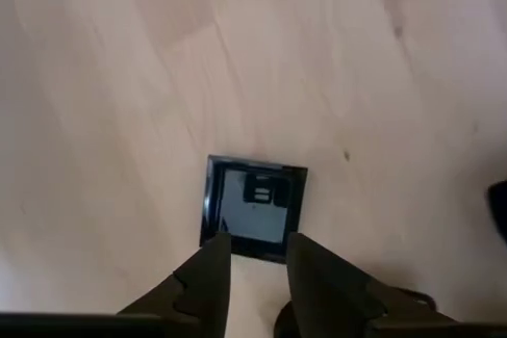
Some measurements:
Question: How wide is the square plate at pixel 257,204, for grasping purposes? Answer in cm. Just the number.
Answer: 6.3

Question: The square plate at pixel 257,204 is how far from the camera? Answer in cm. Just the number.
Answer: 21.9

